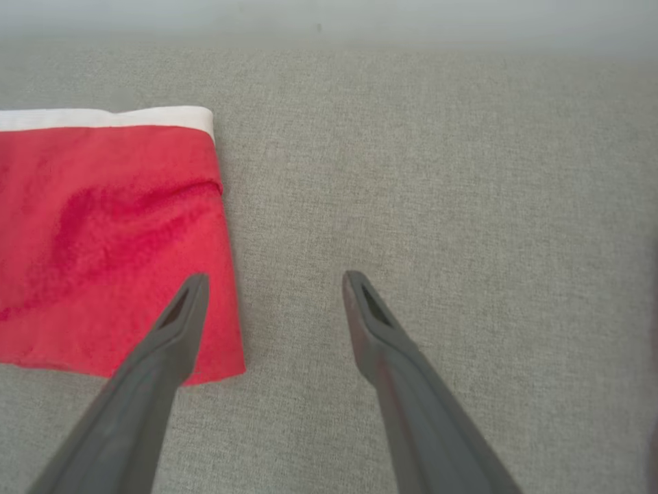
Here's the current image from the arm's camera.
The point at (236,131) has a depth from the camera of 9.5 in.
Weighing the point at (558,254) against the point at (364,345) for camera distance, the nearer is the point at (364,345).
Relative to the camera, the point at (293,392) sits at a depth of 6.9 in.
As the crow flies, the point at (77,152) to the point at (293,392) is 7.2 in.
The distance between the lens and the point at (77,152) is 7.1 in.
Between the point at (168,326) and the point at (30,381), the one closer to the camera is the point at (168,326).
